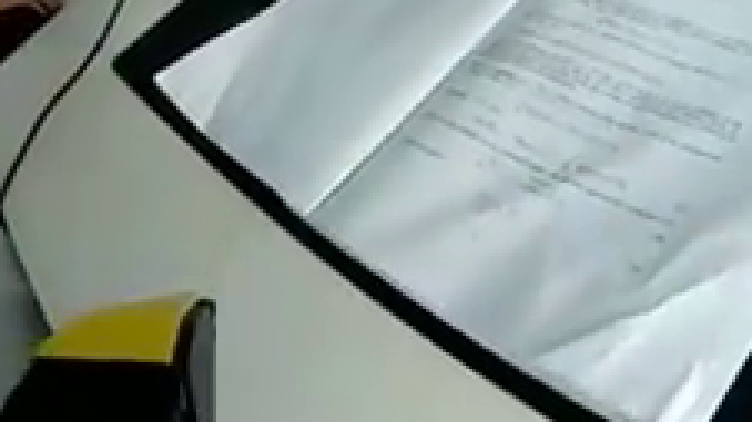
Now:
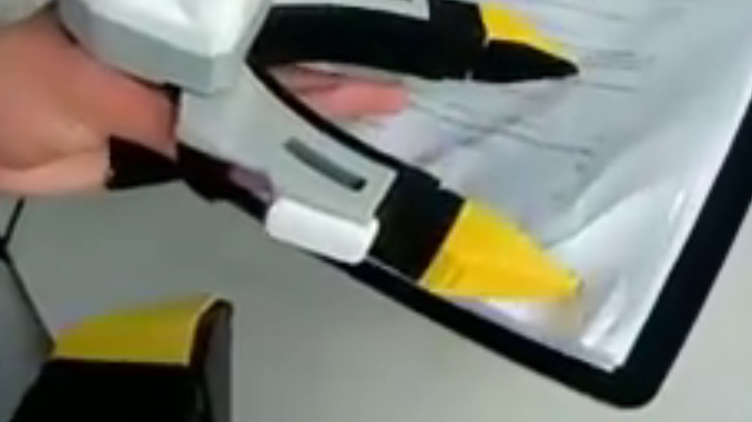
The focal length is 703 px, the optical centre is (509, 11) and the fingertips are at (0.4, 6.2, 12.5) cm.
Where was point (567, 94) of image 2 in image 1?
[646, 151]
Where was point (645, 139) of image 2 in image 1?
[729, 215]
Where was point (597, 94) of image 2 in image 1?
[678, 156]
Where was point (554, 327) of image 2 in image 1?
[621, 404]
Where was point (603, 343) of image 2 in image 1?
out of view
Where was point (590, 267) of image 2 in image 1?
[664, 347]
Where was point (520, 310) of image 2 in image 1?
[585, 382]
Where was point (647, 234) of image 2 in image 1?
[725, 320]
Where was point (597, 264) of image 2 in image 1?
[672, 344]
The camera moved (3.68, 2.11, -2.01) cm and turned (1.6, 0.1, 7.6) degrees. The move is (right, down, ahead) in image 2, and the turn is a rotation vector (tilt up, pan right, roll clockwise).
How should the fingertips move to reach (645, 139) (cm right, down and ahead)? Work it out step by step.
In image 1: (729, 215)
Lens distortion: too large to triangulate
Estimated depth ≈ 24.9 cm
Right of the camera ≈ 4.9 cm
Down from the camera ≈ 4.7 cm
Offset = (right, down, depth) − fingertips = (4.9, 4.7, 24.9) − (0.4, 6.2, 12.5) = (4.5, -1.5, 12.4) cm
If I closed now, would that point be between the fingertips? no
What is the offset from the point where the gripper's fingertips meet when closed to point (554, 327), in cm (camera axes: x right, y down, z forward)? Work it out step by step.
In image 1: (621, 404)
Lens distortion: too large to triangulate
Estimated depth ≈ 20.7 cm
Right of the camera ≈ 1.4 cm
Down from the camera ≈ 10.1 cm
Offset = (right, down, depth) − fingertips = (1.4, 10.1, 20.7) − (0.4, 6.2, 12.5) = (1.0, 3.9, 8.2) cm
If I closed now, would that point be between the fingertips? no
